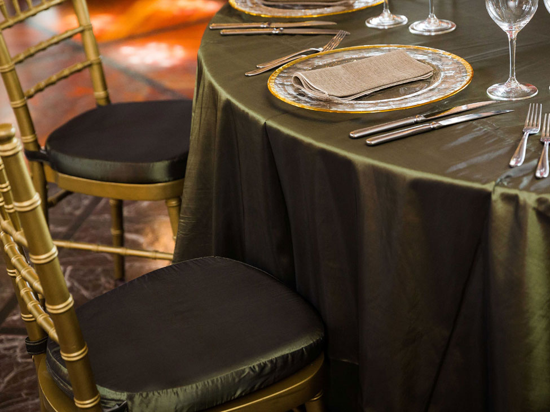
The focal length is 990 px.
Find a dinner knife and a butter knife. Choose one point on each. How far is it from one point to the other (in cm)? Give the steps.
Dinner knife: pixel (416, 119), depth: about 138.3 cm
Butter knife: pixel (430, 127), depth: about 136.4 cm
Gap in the image plane: about 2.1 cm
Depth gap = 138.3 - 136.4 = 1.9 cm
Distance = sqrt(gap in the image plane^2 + depth gap^2) = sqrt(2.1^2 + 1.9^2) = 2.8 cm
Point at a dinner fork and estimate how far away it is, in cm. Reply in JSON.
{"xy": [291, 58], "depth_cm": 166.9}
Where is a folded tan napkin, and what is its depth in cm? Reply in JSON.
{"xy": [362, 76], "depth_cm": 149.9}
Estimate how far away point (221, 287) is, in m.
1.560
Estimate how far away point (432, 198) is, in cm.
128.2
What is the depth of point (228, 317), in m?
1.491
